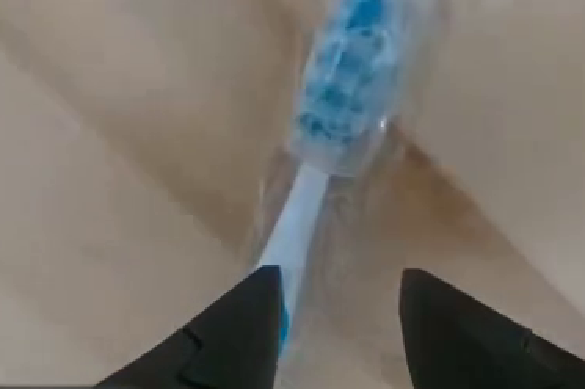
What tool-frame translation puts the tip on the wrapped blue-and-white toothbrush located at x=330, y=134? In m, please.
In gripper coordinates, the offset from the fingertips to the wrapped blue-and-white toothbrush located at x=330, y=134 is 0.005m left, 0.031m up and 0.007m forward.
